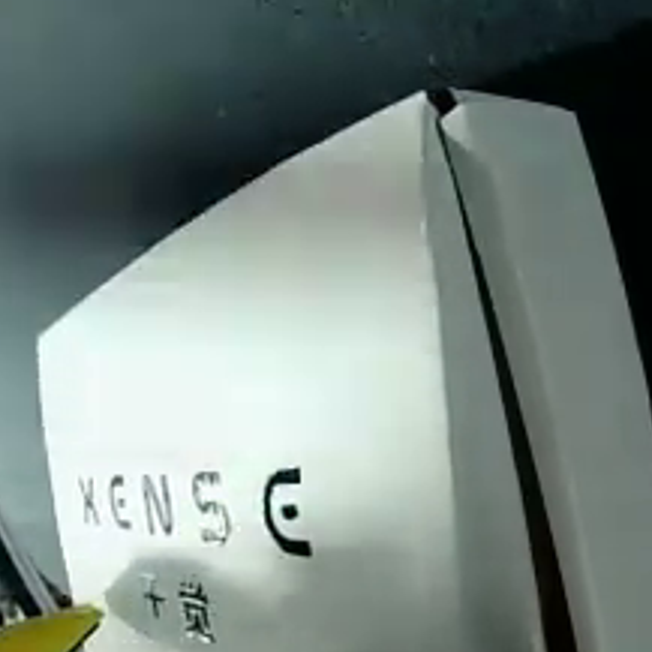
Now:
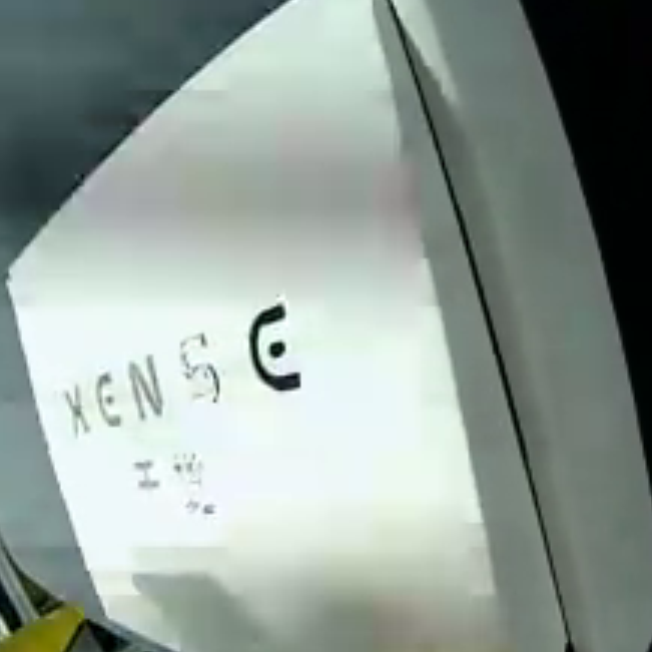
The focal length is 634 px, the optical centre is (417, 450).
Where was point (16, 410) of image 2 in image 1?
[35, 436]
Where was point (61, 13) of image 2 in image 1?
[74, 40]
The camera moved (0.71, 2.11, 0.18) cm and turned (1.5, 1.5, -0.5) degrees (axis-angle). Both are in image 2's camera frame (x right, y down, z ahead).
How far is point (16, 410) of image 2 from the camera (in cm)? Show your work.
Match in image 1: (35, 436)
Lens distortion: too large to triangulate
Estimated depth ≈ 37.2 cm
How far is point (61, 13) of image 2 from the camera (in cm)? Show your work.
Match in image 1: (74, 40)
Lens distortion: too large to triangulate
Estimated depth ≈ 18.3 cm
